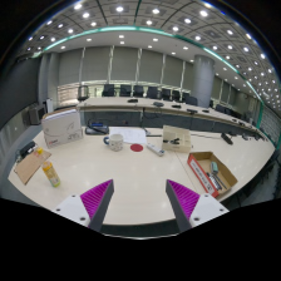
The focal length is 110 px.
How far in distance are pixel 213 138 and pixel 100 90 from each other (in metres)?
5.018

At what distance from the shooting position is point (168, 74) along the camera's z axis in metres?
5.087

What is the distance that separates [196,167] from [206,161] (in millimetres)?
194

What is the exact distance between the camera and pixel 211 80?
3.370 meters

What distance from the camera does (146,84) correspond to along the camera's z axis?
201.12 inches

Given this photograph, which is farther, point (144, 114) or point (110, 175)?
point (144, 114)

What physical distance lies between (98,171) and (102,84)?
5000mm

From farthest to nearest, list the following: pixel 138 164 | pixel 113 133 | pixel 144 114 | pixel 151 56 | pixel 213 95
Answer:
1. pixel 213 95
2. pixel 151 56
3. pixel 144 114
4. pixel 113 133
5. pixel 138 164

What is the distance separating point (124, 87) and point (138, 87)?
2.155 ft

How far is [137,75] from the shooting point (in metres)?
4.746

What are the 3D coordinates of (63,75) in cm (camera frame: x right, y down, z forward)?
(-366.5, -304.5, 345.5)

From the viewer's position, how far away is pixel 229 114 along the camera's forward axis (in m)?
3.358

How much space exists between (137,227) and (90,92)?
5.321m

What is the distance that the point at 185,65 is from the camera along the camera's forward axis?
16.203 ft

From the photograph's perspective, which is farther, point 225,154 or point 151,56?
point 151,56

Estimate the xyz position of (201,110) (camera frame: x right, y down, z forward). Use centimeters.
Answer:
(153.5, -73.7, 240.3)

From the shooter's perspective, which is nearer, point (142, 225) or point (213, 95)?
point (142, 225)

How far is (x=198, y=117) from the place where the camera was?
2.147 metres

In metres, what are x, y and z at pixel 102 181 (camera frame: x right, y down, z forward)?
(-0.187, 0.200, 0.484)

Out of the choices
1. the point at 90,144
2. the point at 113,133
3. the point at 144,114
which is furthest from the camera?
the point at 144,114

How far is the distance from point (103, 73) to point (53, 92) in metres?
2.542

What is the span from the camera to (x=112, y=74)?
437.3cm

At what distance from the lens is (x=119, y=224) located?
31.2 cm
